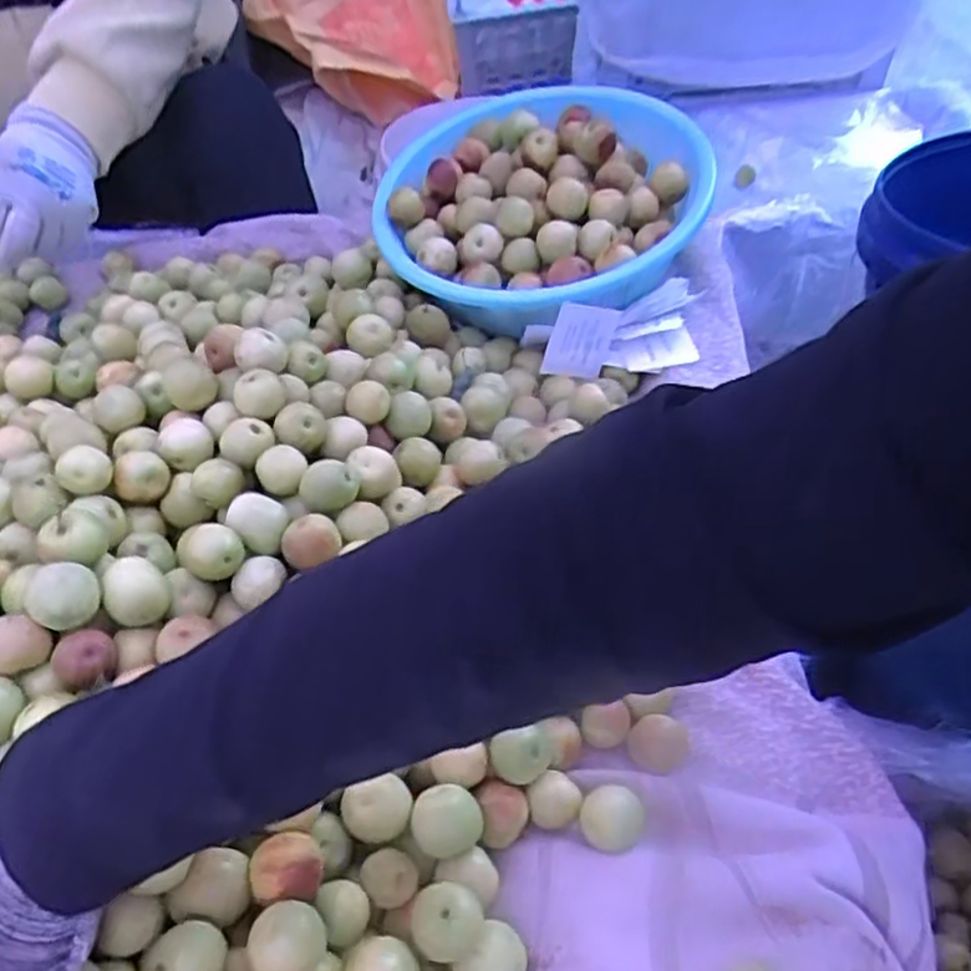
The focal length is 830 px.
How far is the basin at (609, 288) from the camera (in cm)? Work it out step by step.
Edges: (373, 209), (711, 209)
Actual size ≈ 28.9 cm
Size in pixels = 711 − 373 = 338 px
Depth = focal length × actual size ÷ size in pixels = 830 × 28.9 ÷ 338 = 71.0 cm
